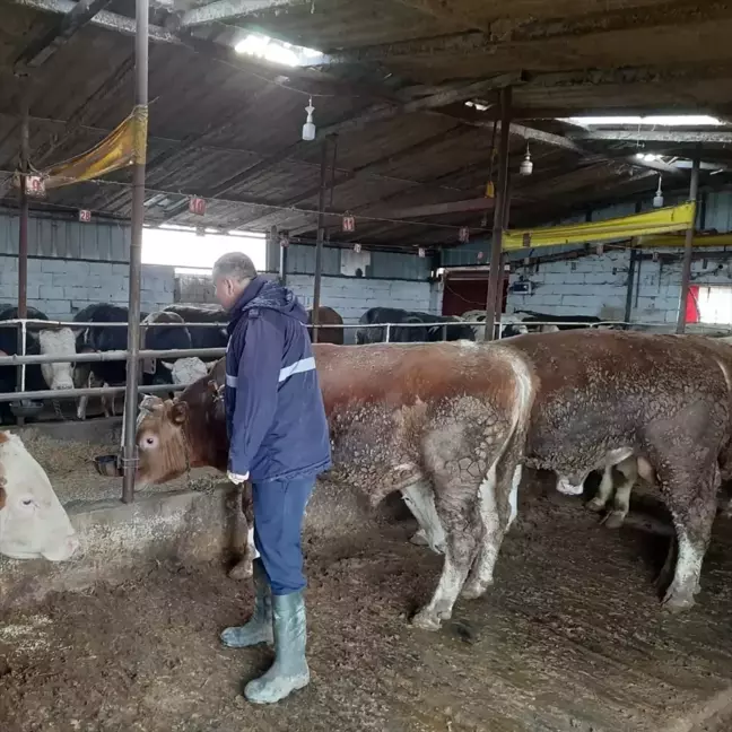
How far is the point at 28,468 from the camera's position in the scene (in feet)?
9.57

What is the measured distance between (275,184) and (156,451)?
32.7 feet

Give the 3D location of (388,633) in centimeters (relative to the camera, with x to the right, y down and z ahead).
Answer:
(11, 137, 326)

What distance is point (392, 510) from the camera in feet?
16.5

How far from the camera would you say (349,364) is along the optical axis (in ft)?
12.3

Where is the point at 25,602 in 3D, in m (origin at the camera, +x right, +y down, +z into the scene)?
(-1.78, 1.24, 3.33)

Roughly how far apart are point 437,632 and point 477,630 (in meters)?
0.22

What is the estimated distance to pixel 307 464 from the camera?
2.65 meters

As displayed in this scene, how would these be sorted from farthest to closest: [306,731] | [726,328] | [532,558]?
[726,328]
[532,558]
[306,731]

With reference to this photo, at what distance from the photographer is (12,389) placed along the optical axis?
24.5 feet

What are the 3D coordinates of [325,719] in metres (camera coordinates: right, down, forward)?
(-0.16, 1.42, 2.56)

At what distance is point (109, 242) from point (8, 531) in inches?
519

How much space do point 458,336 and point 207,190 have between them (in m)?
5.84

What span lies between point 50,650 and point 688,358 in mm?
3831

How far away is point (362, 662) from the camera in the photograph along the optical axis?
2975mm

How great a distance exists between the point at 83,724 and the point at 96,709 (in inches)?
3.4

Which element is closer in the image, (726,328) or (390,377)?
(390,377)

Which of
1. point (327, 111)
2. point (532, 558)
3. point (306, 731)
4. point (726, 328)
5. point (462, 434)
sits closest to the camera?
point (306, 731)

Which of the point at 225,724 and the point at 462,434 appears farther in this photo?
the point at 462,434

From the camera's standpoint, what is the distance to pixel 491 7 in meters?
4.57

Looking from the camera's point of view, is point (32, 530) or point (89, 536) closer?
point (32, 530)

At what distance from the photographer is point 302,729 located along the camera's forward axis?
2.50 meters

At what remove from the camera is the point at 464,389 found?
342 cm
